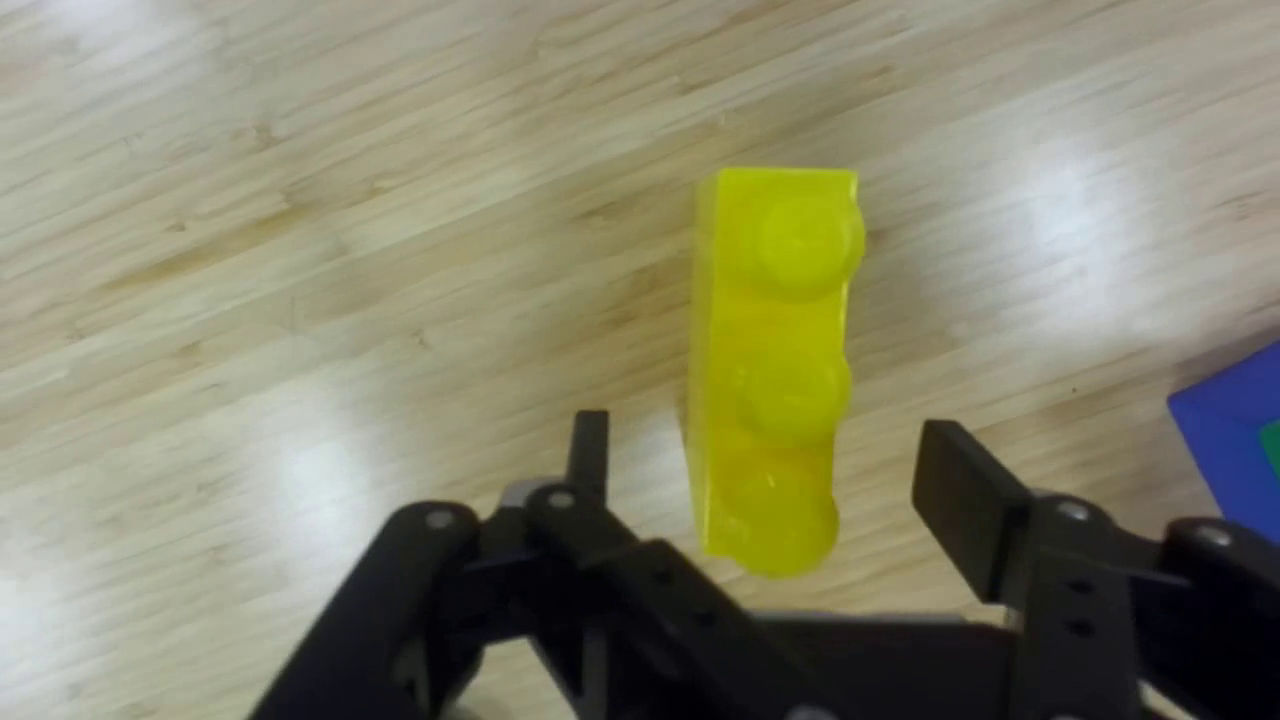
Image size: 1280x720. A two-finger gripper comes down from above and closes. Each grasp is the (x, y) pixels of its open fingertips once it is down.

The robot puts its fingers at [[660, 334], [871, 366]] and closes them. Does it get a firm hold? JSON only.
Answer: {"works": true}

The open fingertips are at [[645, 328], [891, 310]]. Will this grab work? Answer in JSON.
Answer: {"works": true}

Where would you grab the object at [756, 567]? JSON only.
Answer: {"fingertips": [[663, 340], [871, 355]]}

